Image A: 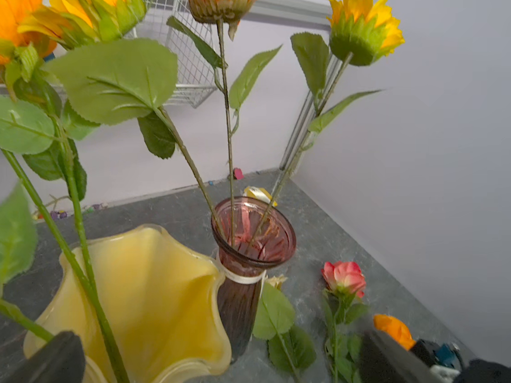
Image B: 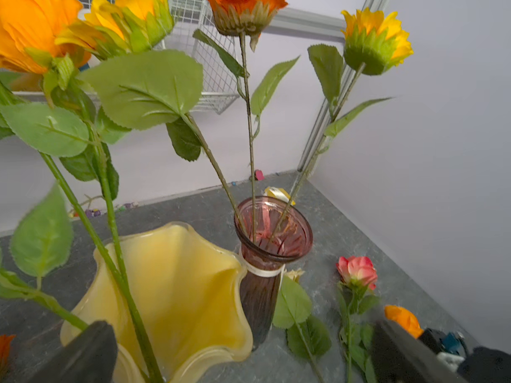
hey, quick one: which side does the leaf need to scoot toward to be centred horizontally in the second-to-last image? right
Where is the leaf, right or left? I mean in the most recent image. left
